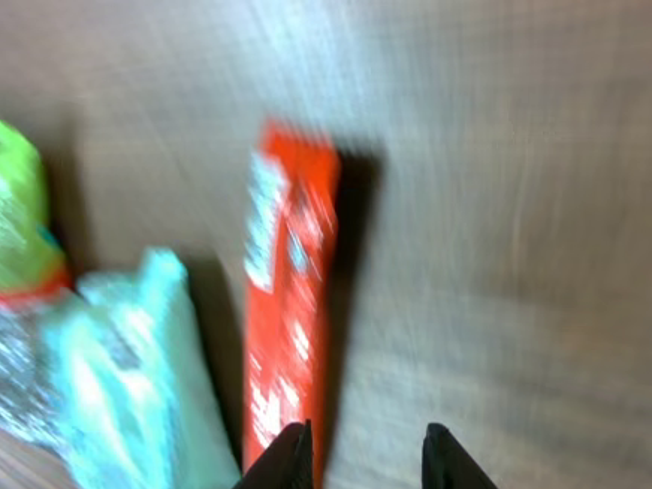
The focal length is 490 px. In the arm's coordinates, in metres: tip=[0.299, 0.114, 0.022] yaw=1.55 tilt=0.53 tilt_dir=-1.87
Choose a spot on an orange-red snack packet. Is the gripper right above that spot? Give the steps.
Orange-red snack packet: at (292, 222)
Where the gripper would land: (435, 369)
Gap right in the picture ≈ -0.036 m
Gap up in the picture ≈ 0.036 m
Picture right, in the arm's axes = (cos(yaw), sin(yaw)) = (cos(1.55), sin(1.55)) = (0.021, 1.000)
Picture up, in the arm's axes = (-sin(yaw), cos(yaw)) = (-1.000, 0.021)
Move = gap right × picture right + gap up × picture up = -0.036 × (0.021, 1.000) + 0.036 × (-1.000, 0.021) = (-0.037, -0.035) m
Target = tip + move = (0.299, 0.114) + (-0.037, -0.035) = (0.262, 0.079) m
Length of the move = √((-0.037)² + (-0.035)²) = 0.051 m
Lined up (within 0.02 m)? 0.051 ≥ 0.02, so no
